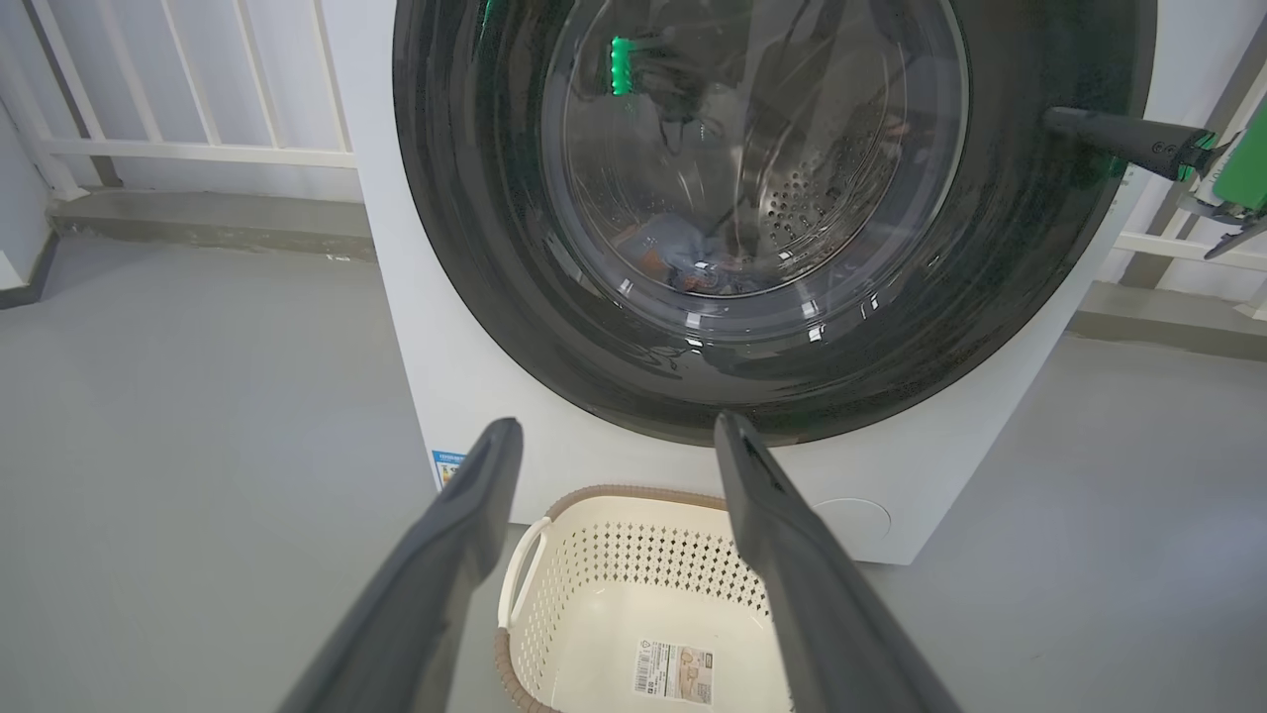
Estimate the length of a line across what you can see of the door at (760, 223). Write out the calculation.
True span ≈ 44.0 cm
Edge pixels: (423, 223), (1099, 223)
Span in pixels = 1099 - 423 = 676 px
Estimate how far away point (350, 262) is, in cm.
118.1
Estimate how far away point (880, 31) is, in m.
0.291
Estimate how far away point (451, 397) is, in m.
0.474
